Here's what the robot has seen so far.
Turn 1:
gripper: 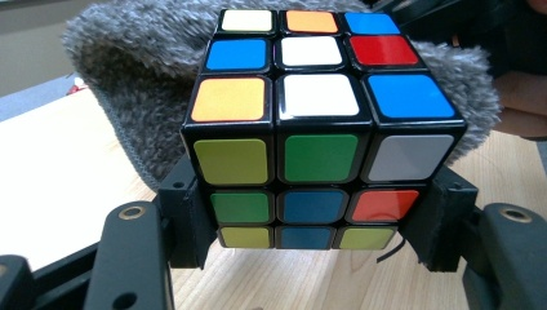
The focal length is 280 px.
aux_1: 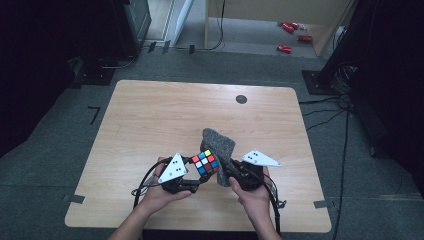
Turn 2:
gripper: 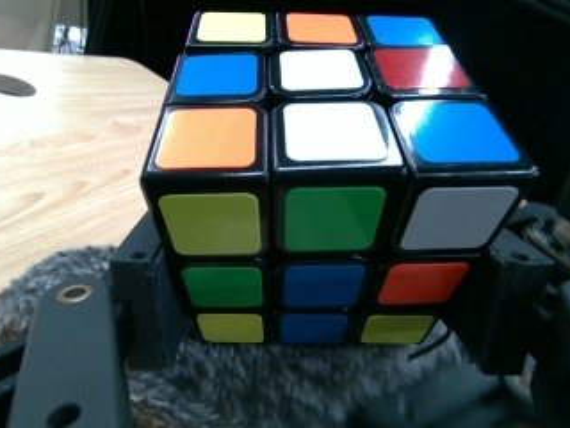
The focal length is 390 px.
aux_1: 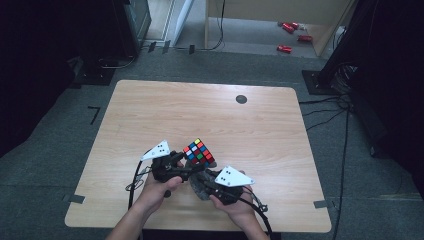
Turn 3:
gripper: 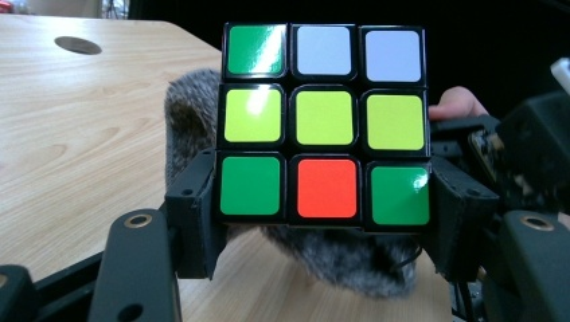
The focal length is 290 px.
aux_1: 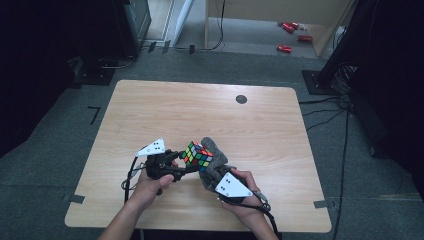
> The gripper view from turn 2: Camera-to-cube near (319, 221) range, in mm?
71 mm
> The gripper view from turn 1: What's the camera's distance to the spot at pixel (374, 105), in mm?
67 mm
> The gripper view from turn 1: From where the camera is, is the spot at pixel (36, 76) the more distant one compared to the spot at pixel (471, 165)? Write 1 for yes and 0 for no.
1
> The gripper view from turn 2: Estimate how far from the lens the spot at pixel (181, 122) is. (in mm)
70 mm
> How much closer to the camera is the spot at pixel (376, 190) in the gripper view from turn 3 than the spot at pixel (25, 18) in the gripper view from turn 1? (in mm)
1120 mm
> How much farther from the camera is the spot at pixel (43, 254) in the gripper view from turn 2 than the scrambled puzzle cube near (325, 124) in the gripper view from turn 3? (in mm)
141 mm
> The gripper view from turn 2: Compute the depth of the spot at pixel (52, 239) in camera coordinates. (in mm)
236 mm
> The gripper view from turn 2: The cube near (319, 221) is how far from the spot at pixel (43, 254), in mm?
217 mm
